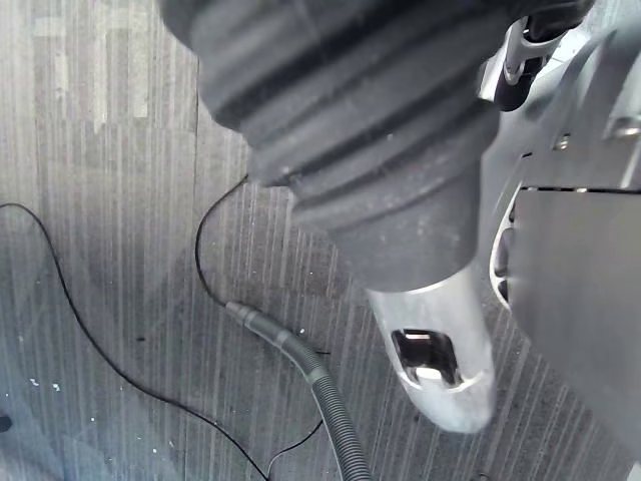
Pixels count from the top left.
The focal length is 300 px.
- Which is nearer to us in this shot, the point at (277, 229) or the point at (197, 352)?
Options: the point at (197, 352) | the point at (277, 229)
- the point at (277, 229)
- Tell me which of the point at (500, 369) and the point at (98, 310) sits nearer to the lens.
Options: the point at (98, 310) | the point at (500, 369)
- the point at (500, 369)
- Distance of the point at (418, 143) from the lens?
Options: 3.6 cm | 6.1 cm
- 6.1 cm
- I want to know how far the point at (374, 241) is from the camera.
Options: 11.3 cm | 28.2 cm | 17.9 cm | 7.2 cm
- 7.2 cm
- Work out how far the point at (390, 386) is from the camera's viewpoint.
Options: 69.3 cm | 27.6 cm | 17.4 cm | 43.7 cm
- 69.3 cm
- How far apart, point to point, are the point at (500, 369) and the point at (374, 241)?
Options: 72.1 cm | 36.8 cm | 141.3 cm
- 72.1 cm
